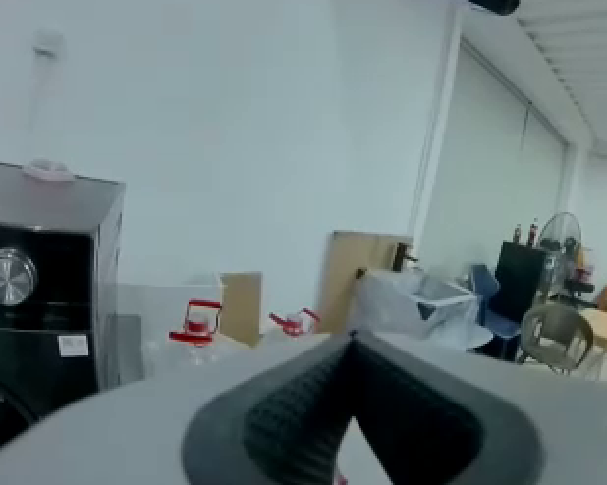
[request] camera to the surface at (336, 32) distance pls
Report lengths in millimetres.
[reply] 1119 mm from the camera.
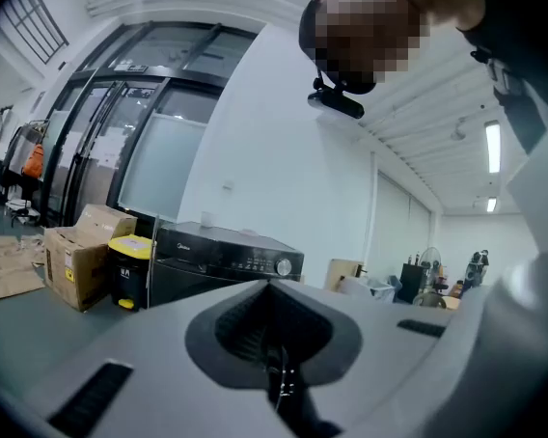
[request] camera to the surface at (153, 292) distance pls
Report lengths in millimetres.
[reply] 415 mm from the camera.
